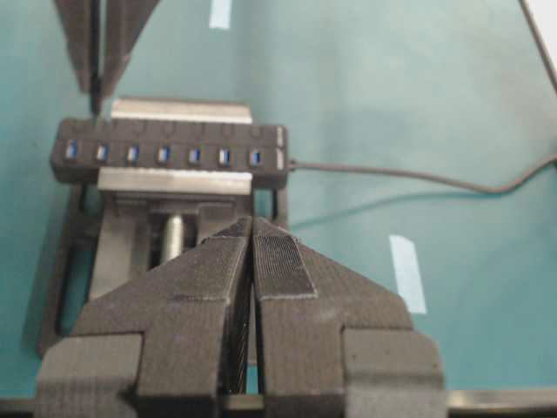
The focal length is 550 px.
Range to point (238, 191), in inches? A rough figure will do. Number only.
14
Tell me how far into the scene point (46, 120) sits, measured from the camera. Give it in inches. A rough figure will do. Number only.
18
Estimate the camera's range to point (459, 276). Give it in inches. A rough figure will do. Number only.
16
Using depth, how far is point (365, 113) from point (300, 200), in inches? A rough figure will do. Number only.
4
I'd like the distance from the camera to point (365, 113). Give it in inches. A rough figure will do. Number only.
19
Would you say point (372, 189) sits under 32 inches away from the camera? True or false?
true
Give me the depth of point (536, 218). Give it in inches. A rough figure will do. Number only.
17
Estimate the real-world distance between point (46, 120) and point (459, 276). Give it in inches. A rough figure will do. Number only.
13
